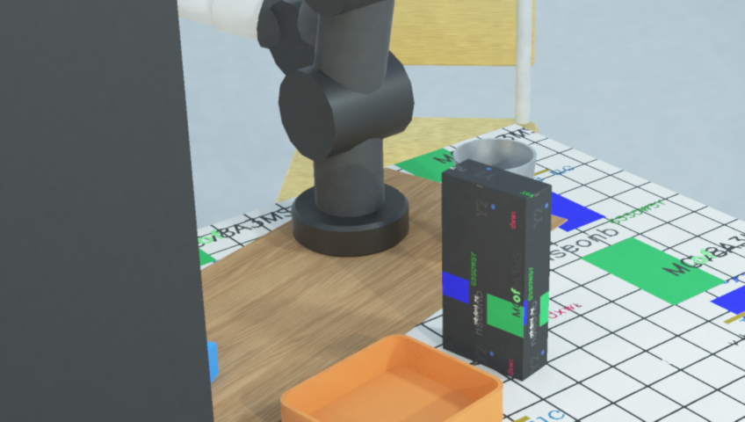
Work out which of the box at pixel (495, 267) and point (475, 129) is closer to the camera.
the box at pixel (495, 267)
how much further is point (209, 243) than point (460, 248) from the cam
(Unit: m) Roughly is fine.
0.3 meters
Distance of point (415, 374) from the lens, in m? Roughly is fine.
1.3 meters
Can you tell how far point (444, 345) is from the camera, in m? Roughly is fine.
1.3 meters
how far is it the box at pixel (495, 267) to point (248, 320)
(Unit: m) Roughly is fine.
0.3 meters
